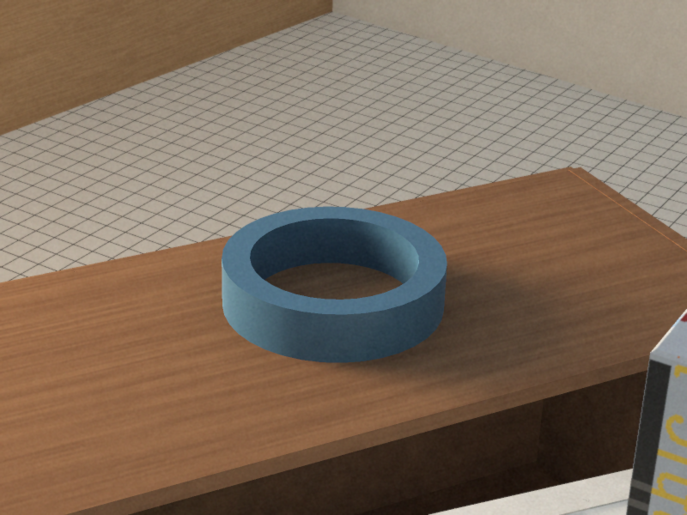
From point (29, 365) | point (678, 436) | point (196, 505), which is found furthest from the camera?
point (196, 505)

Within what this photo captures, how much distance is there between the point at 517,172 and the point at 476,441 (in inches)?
110.86

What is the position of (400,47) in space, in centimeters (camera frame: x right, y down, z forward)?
(17.1, -62.8, 439.5)

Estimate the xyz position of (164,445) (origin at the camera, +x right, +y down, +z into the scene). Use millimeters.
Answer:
(-70, 73, 571)

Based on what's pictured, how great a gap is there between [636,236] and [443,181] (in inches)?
112.43

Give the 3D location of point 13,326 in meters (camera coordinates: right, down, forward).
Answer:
(-0.145, 0.030, 0.646)

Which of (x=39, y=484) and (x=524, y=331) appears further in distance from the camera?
(x=524, y=331)

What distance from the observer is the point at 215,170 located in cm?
360.6

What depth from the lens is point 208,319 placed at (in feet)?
2.150

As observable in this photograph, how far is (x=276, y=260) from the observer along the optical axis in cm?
69.1

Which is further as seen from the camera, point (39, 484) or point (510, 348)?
point (510, 348)

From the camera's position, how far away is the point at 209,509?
794 mm

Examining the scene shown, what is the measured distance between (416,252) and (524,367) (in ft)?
0.254

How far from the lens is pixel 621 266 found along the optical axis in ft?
2.328

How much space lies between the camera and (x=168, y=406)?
595 millimetres

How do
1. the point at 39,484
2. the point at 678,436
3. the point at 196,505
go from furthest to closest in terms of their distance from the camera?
the point at 196,505, the point at 39,484, the point at 678,436

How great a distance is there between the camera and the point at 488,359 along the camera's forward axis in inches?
24.92

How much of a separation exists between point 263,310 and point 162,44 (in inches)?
140.50

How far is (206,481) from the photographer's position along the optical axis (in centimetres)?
55.6

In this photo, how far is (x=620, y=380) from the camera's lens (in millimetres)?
799

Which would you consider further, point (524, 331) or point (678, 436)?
point (524, 331)

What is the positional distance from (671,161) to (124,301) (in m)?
3.208

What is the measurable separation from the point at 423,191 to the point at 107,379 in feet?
9.659
